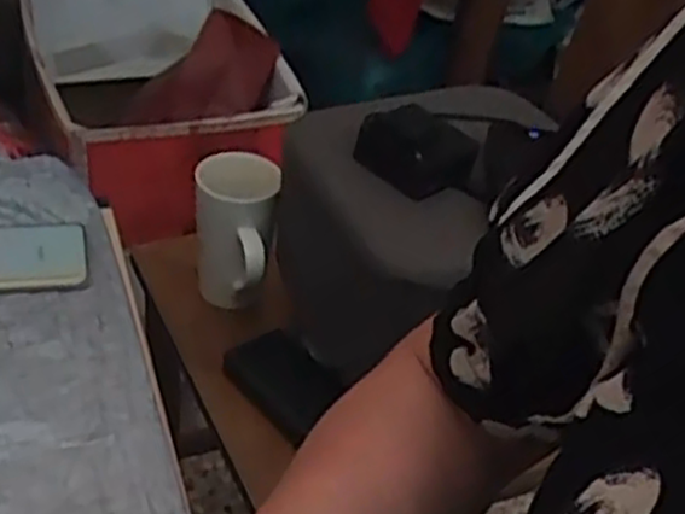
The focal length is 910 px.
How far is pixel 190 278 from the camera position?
970 mm

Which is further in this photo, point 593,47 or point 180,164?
point 180,164

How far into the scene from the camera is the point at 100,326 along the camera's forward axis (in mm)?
628

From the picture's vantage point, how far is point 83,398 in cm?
57.0

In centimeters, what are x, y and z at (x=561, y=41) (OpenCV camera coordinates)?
(46.0, -45.5, 204.9)

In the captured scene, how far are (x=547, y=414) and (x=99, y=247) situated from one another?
41.9 centimetres

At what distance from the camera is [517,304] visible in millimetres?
344

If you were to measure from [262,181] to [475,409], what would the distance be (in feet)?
1.713

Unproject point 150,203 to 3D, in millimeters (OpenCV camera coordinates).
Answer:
(-306, -86, 1432)

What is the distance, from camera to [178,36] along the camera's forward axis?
1.872m

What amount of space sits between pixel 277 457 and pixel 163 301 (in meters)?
0.230

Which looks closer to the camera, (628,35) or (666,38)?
(666,38)

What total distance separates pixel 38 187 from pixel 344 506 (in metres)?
0.491

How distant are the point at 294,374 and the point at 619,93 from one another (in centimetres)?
61.5

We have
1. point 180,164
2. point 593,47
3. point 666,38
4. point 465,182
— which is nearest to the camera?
point 666,38

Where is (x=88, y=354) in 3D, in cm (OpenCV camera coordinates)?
(-17.3, 6.6, 60.4)

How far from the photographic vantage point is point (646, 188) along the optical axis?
0.955 ft

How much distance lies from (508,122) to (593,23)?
0.138m

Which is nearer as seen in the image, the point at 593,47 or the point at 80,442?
the point at 80,442

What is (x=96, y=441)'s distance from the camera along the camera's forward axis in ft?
1.789

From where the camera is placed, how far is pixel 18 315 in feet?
2.050

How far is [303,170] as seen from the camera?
0.816 metres

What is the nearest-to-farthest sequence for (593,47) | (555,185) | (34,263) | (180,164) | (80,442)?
(555,185)
(80,442)
(34,263)
(593,47)
(180,164)
